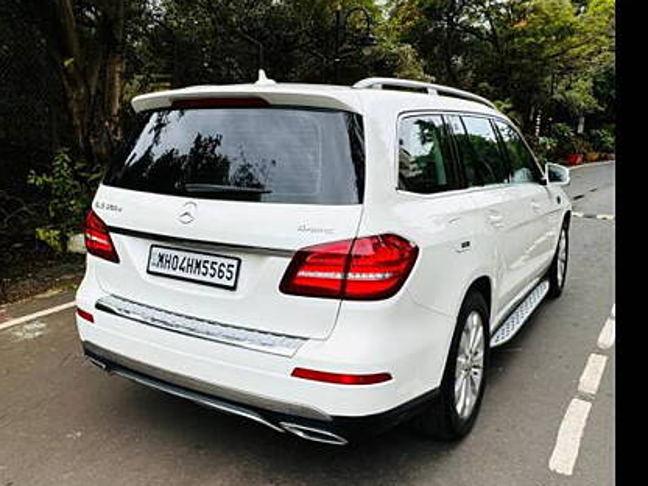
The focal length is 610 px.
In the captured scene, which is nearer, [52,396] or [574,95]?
[52,396]

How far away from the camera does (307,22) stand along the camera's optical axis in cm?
1438

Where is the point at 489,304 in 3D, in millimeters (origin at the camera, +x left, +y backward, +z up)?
(-899, -3350, -333)

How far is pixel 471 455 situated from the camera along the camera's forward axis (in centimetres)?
298

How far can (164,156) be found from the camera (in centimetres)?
281

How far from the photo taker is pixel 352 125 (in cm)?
251

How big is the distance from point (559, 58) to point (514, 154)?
2207cm

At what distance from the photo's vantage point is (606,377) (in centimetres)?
400

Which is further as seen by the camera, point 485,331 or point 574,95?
point 574,95

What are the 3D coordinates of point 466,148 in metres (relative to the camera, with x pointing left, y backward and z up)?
(-0.80, -3.44, 0.53)

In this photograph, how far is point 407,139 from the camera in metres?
2.79

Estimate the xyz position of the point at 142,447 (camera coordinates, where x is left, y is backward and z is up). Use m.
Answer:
(0.88, -2.93, -0.99)

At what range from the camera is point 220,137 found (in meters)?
2.69

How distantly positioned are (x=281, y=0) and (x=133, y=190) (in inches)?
468

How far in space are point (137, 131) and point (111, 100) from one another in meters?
5.55

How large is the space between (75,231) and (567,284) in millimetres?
5466

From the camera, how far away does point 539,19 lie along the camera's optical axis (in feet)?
73.3

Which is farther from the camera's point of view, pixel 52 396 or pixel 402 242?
pixel 52 396

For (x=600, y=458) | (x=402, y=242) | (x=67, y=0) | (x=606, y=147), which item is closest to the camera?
(x=402, y=242)

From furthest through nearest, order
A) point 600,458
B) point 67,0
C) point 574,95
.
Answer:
point 574,95, point 67,0, point 600,458

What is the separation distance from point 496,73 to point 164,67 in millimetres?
16569

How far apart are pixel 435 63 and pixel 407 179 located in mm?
22808

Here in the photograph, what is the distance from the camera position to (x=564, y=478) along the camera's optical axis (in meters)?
2.81
